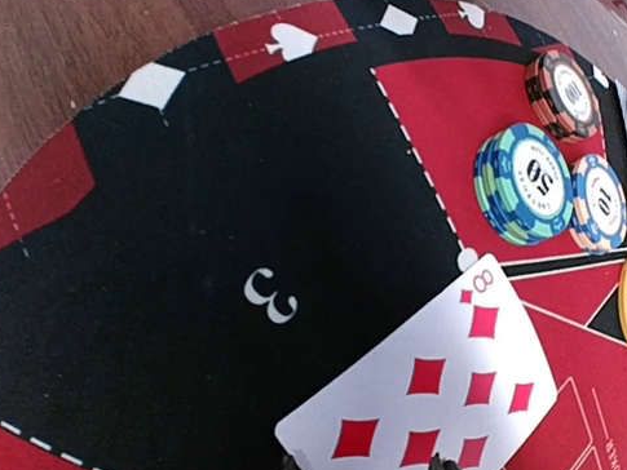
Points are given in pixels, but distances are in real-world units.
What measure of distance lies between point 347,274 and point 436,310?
1.14 inches

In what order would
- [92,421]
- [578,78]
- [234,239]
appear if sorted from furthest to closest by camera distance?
1. [578,78]
2. [234,239]
3. [92,421]

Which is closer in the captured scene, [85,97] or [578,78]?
[85,97]

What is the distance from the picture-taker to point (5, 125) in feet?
0.28

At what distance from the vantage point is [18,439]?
0.07 meters

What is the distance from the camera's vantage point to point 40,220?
0.09 m

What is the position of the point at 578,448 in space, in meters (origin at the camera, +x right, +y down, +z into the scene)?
(0.100, 0.083, 0.133)

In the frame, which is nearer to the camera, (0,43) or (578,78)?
(0,43)

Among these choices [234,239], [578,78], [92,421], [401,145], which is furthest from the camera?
[578,78]

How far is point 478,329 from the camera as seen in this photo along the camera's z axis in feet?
0.40

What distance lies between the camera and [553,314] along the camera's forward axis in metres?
0.14

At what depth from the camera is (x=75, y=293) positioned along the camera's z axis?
0.279ft

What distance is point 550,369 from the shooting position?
133mm

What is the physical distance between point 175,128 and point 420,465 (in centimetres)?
10.9

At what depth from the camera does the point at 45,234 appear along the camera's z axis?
0.278ft

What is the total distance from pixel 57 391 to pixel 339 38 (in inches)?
4.72

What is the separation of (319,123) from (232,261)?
0.04 meters

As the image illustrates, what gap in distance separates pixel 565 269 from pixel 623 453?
0.319 feet

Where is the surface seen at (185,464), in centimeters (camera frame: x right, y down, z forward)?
(-3.0, 5.1, 8.6)

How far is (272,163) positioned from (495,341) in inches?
3.31

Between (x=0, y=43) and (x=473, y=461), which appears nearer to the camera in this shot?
(x=0, y=43)

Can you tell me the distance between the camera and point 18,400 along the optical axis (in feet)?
0.25

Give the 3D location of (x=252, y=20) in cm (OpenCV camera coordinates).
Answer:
(-1.8, -6.0, 11.3)
